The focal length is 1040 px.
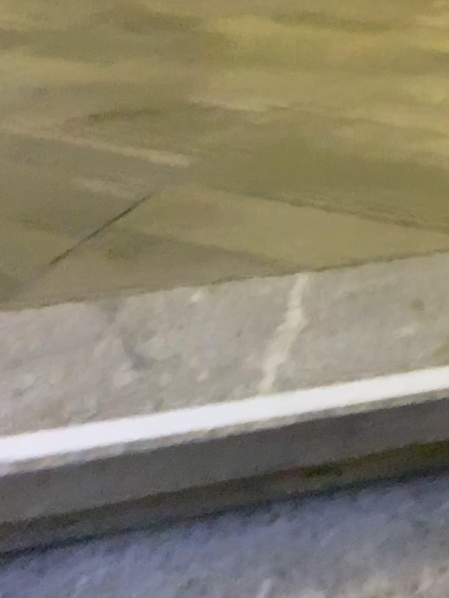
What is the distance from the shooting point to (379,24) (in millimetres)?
2752

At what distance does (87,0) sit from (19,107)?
925 millimetres

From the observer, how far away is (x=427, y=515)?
1268mm

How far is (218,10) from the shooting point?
2898 millimetres

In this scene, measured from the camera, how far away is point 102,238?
5.38 feet

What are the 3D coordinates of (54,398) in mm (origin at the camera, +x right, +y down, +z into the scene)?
(-202, 119, 1257)

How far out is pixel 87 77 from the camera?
2.35 metres

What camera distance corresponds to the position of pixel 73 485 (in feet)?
3.85

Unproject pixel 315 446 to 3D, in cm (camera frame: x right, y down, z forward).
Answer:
(11, 18, 123)

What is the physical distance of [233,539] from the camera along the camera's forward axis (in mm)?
1247

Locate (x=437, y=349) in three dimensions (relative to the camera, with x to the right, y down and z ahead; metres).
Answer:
(0.27, 0.07, 1.32)

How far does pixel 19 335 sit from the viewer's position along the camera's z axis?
1385 mm

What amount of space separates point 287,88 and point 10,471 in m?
1.35

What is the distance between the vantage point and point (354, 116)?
2.11m
